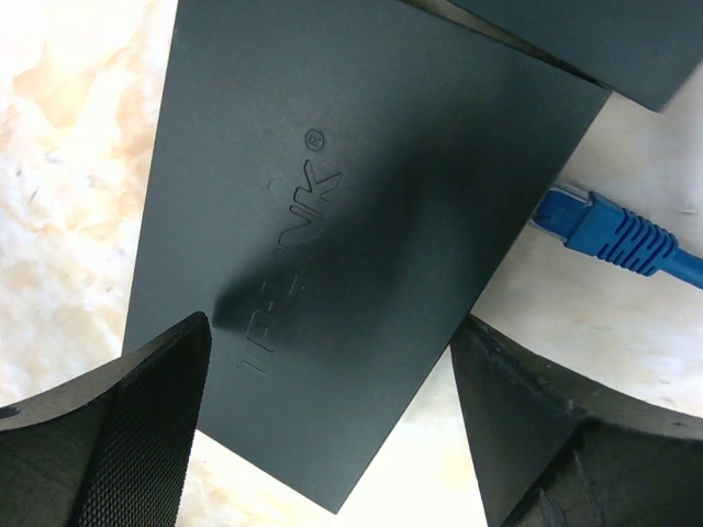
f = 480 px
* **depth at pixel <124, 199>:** 7.0 inches
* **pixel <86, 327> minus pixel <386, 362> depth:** 3.2 inches
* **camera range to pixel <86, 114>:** 6.6 inches
